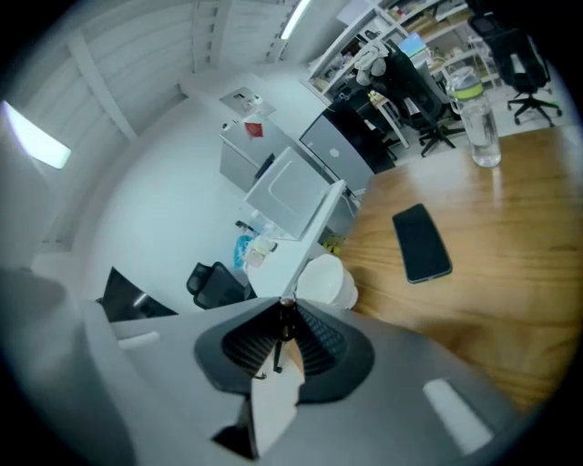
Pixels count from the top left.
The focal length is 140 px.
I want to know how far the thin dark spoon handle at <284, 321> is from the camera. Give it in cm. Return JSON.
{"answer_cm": 9.6}
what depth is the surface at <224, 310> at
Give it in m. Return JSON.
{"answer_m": 0.072}
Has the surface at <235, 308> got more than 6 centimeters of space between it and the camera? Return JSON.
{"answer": true}
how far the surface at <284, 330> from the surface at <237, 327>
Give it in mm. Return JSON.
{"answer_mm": 56}
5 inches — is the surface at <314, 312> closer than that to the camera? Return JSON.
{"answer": true}
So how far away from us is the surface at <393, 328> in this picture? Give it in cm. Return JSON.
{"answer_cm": 5.3}
